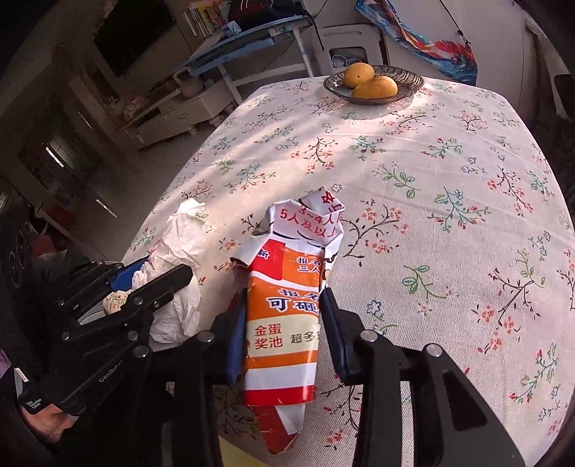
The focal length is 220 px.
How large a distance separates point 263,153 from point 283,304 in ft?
0.644

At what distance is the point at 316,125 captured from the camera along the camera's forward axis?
0.241 meters

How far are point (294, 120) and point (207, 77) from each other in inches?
61.42

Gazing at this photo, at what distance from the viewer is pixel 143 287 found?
4.82 inches

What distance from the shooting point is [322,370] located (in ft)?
0.359

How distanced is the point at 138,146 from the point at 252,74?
1698 millimetres

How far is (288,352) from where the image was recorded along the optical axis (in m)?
0.083

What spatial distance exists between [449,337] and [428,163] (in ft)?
0.477

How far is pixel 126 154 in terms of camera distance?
2.408 meters

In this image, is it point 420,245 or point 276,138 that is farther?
point 276,138

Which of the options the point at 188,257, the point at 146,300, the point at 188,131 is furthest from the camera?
the point at 188,131

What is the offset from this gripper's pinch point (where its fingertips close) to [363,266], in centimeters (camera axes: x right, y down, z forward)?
(4.8, -2.0, 0.7)

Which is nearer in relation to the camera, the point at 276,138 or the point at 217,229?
the point at 217,229

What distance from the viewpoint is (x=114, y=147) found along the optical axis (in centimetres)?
266.6

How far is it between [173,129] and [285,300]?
202.2 cm

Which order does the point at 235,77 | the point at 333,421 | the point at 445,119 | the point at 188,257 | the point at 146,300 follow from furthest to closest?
the point at 235,77 → the point at 445,119 → the point at 188,257 → the point at 146,300 → the point at 333,421

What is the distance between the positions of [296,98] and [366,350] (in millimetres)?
354

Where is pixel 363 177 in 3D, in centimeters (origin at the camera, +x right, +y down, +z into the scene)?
(6.5, -5.4, 17.5)

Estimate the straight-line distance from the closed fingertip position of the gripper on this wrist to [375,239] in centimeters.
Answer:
7.1

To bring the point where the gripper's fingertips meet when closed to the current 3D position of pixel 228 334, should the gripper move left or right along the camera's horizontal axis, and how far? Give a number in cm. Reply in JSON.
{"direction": "left", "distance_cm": 2.4}

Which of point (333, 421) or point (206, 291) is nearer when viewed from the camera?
point (333, 421)

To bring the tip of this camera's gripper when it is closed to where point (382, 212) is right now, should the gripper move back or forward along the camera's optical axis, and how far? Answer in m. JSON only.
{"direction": "forward", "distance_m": 0.023}

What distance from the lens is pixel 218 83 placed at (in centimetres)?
121.6

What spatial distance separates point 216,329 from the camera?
83mm

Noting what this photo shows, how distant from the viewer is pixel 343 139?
212 millimetres

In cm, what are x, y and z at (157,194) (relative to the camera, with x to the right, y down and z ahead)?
(-88.8, -31.6, 130.6)

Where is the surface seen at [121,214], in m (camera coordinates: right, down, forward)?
(-1.418, -0.225, 1.486)
